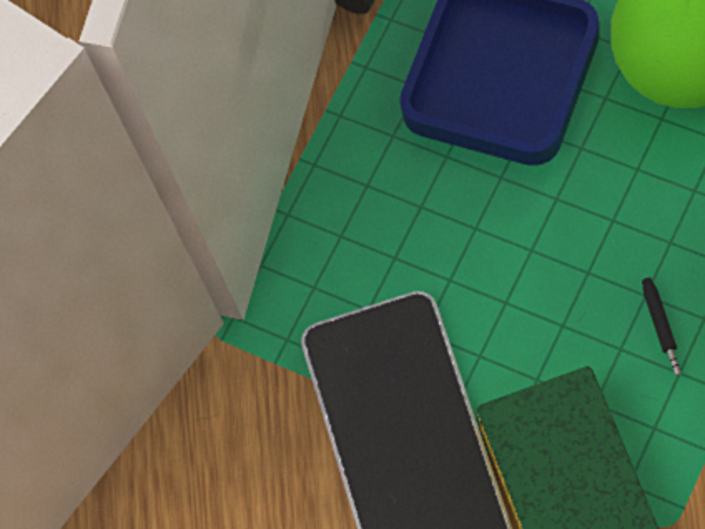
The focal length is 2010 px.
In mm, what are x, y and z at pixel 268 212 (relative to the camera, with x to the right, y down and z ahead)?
(-44, -27, 1055)

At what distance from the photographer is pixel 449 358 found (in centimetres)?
101.9

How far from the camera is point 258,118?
3.290 ft

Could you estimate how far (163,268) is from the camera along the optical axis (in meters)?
0.952

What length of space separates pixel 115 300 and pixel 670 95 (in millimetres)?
306

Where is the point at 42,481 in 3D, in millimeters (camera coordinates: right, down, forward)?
(-150, 105, 969)

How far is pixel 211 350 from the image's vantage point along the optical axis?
3.434ft

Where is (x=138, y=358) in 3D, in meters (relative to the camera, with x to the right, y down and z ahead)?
(-0.105, 0.046, 0.984)

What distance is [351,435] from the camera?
1010 millimetres

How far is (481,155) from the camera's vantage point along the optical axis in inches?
42.14

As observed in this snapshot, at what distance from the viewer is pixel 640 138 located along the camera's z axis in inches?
41.83

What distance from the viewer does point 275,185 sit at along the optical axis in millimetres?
1058

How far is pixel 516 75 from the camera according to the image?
1083mm
